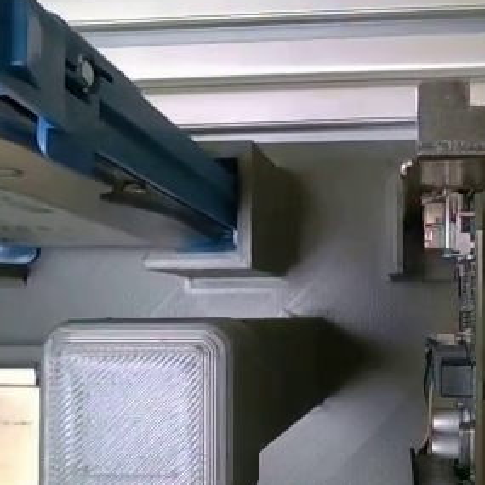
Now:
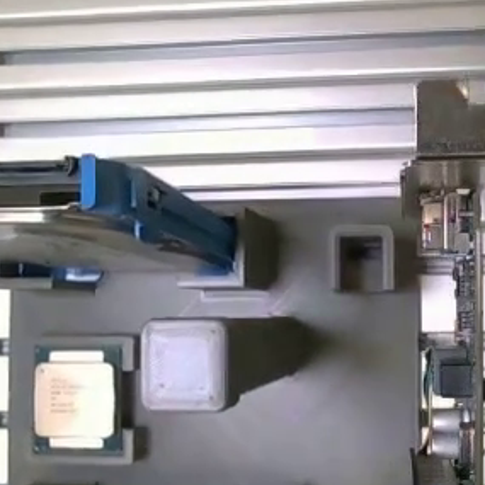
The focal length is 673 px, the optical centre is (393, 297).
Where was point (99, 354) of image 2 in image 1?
[29, 374]
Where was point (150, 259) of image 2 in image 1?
[104, 224]
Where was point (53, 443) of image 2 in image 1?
out of view
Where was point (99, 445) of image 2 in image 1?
out of view
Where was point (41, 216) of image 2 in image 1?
out of view
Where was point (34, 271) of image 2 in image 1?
out of view
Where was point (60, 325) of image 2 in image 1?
out of view
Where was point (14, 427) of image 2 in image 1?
out of view
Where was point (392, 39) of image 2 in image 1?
out of view
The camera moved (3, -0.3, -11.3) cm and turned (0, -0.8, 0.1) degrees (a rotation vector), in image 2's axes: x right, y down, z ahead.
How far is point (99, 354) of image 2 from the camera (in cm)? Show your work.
Same point in image 1: (29, 374)
Lens distortion: small
Without the rotation = (29, 374) rotated by (0, 0.8, -0.1) degrees = (41, 374)
Shift in x = 41 - 99 = -58 px
Pixels from centre = 41 - 393 = -352 px
Depth = (focal length * move right - pixels from centre * move ahead) / shift = (673 * 3 - (-352) * (-11.3)) / (-58) = (2019 - 3977.6) / (-58) = -1958.6 / (-58) = 33.8 cm
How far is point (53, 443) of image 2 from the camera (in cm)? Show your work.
Same point in image 1: out of view, so can't triangulate
Depth by eye: about 33.1 cm
